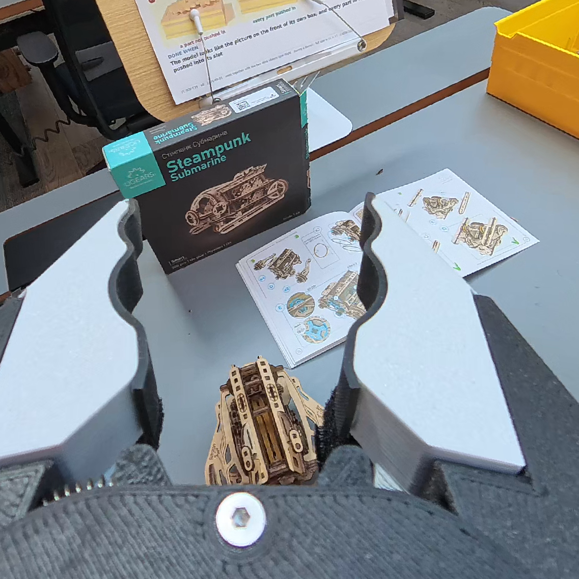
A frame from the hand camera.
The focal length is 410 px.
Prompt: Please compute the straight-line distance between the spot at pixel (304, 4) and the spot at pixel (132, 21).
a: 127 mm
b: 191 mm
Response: b

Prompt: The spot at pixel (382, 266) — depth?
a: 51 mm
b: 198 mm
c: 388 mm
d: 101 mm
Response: d

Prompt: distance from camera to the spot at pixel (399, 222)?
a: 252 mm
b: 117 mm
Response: b

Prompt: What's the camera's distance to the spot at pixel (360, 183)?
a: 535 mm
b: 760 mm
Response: a

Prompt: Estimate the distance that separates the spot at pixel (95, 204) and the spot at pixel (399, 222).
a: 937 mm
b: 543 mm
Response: b

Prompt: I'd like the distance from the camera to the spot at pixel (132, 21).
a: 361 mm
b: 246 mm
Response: a

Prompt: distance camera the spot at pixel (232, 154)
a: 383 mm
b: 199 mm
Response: a

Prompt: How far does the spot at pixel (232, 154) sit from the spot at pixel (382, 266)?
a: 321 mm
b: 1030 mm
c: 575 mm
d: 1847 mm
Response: a

